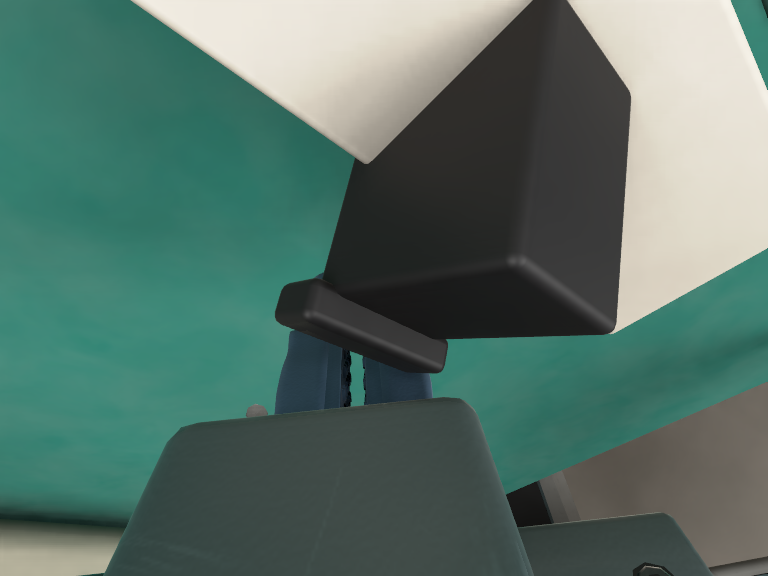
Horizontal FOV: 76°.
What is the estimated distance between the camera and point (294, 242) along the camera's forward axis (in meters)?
0.20

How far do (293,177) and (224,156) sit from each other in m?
0.02

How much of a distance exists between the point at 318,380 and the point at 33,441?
0.27 m

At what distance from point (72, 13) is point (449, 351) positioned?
0.22 metres

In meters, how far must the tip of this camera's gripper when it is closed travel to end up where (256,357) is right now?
0.11

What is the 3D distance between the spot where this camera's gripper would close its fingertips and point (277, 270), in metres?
0.06

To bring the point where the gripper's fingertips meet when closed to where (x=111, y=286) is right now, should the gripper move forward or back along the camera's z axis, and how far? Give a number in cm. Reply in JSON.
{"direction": "forward", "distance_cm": 3.6}

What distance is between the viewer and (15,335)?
21.7 cm

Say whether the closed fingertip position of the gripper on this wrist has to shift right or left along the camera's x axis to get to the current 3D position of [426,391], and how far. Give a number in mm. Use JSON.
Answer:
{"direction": "right", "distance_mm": 19}

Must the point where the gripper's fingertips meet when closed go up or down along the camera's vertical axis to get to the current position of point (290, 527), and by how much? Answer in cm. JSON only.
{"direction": "down", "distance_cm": 1.7}

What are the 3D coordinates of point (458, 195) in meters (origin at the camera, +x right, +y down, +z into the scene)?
(0.010, -0.013, 0.069)

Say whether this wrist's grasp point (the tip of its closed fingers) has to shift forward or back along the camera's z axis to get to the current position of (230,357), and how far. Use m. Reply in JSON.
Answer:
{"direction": "forward", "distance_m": 0.086}

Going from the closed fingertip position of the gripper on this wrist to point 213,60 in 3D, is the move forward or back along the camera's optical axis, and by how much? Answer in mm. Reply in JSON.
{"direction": "back", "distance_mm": 26}

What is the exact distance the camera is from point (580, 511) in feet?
5.20

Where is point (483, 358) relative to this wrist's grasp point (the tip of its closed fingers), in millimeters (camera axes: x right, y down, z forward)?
(69, 41, 127)

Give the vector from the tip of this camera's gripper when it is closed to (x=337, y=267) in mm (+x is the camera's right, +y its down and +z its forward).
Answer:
(2, -5, -83)

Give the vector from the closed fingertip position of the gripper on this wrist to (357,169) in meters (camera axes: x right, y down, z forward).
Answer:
(0.005, -0.024, -0.075)

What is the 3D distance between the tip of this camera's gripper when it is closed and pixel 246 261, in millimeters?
61

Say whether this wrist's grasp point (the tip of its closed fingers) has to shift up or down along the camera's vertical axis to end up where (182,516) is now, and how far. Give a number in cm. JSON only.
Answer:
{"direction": "down", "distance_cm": 1.7}

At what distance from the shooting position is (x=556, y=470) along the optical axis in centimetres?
47.9
